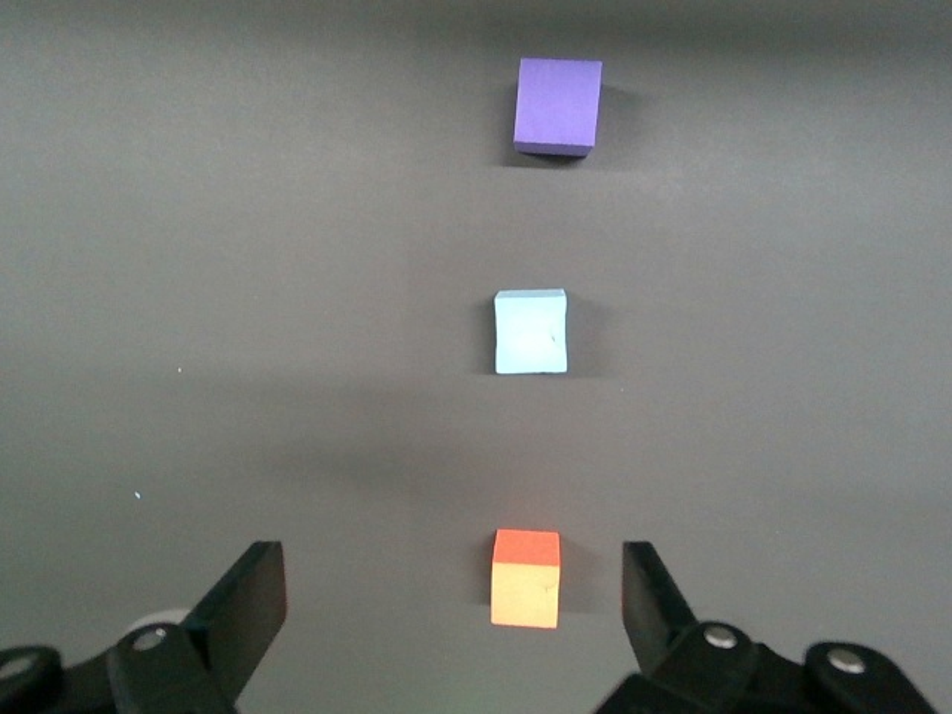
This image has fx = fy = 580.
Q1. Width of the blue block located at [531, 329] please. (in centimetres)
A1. The estimated width of the blue block located at [531, 329] is 5.6 centimetres.

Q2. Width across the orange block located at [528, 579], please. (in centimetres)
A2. The width of the orange block located at [528, 579] is 6.0 centimetres.

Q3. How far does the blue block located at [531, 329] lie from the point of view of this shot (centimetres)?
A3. Looking through the camera, the blue block located at [531, 329] is about 46.4 centimetres away.

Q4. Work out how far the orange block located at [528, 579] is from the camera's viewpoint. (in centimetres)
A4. The distance from the camera to the orange block located at [528, 579] is 50.6 centimetres.

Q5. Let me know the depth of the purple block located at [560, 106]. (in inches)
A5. Looking through the camera, the purple block located at [560, 106] is about 16.6 inches away.

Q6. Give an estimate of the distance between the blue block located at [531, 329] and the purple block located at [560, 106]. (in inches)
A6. Measured point to point, the blue block located at [531, 329] and the purple block located at [560, 106] are 6.6 inches apart.

